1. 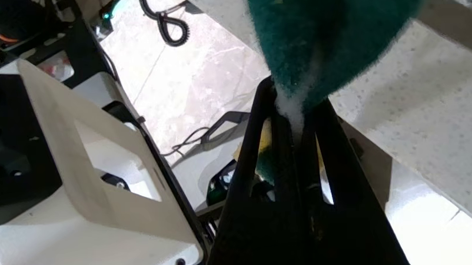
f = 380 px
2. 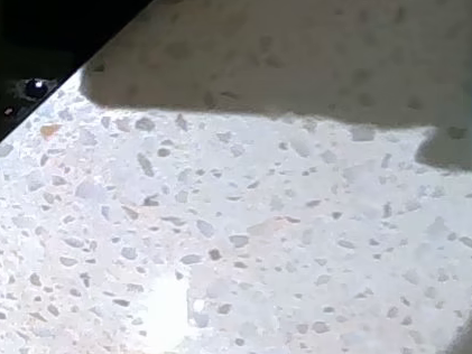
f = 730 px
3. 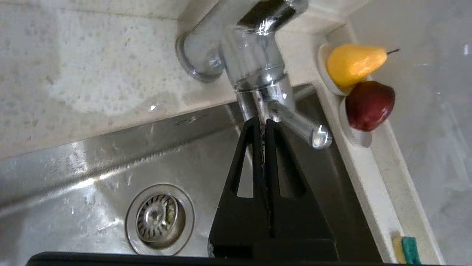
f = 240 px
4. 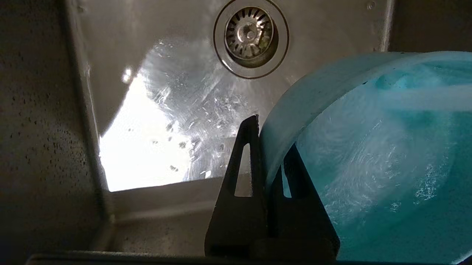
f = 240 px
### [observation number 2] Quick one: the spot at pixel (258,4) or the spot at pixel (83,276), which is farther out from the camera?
the spot at pixel (83,276)

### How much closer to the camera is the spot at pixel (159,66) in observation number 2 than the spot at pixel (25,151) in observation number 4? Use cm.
5.0 cm

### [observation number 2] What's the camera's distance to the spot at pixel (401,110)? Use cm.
16.1 cm

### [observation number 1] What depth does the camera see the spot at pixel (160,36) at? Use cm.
172.2 cm

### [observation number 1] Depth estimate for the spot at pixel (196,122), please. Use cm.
159.8 cm

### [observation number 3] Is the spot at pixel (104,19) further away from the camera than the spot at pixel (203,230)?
no

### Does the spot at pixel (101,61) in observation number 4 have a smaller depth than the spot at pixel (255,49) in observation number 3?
no

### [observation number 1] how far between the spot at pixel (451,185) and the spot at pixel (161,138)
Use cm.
150.8 cm

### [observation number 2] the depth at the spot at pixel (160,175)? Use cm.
16.5 cm

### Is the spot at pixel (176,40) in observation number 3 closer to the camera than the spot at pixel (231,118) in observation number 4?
yes

